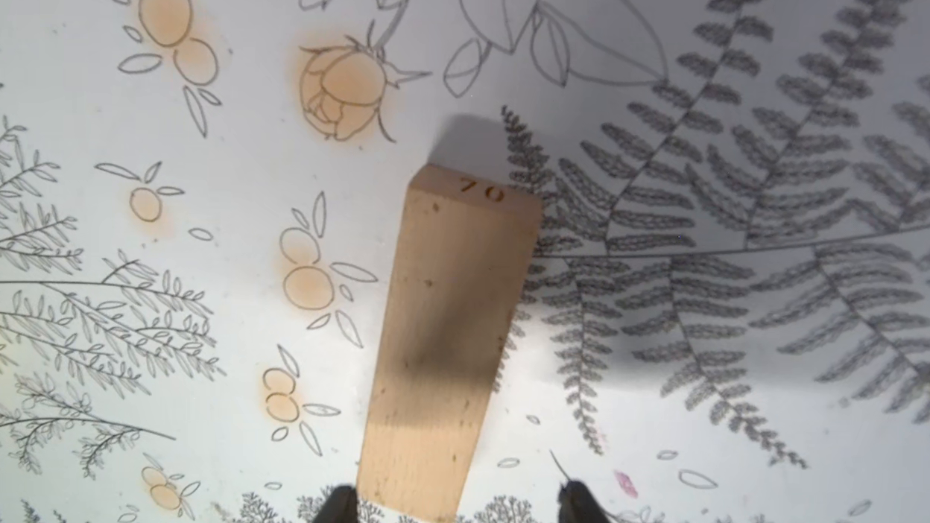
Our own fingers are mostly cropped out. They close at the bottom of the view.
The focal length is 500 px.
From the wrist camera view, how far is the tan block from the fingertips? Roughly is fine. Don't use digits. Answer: One inch
